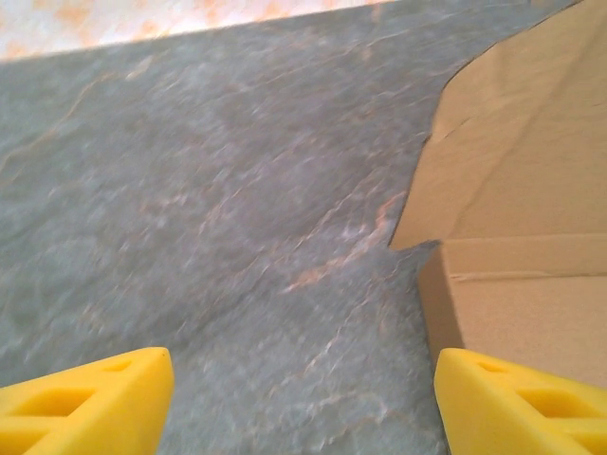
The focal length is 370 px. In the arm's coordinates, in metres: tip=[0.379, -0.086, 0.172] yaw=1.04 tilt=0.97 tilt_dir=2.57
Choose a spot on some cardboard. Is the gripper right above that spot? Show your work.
Cardboard: at (522, 318)
Going straight down, the gripper lands at: (293, 410)
Error right in the image ≈ 0.159 m
Error up in the image ≈ 0.057 m
Image right, in the arm's axes = (cos(yaw), sin(yaw)) = (cos(1.04), sin(1.04)) = (0.506, 0.862)
Image up, in the arm's axes = (-sin(yaw), cos(yaw)) = (-0.862, 0.506)
Move = error right * image right + error up * image up = 0.159 * (0.506, 0.862) + 0.057 * (-0.862, 0.506) = (0.031, 0.166) m
Target = tip + move = (0.379, -0.086) + (0.031, 0.166) = (0.410, 0.080) m
Distance to move = sqrt(0.031^2 + 0.166^2) = 0.169 m
Lined up (within 0.02 m)? 0.169 >= 0.02, so no
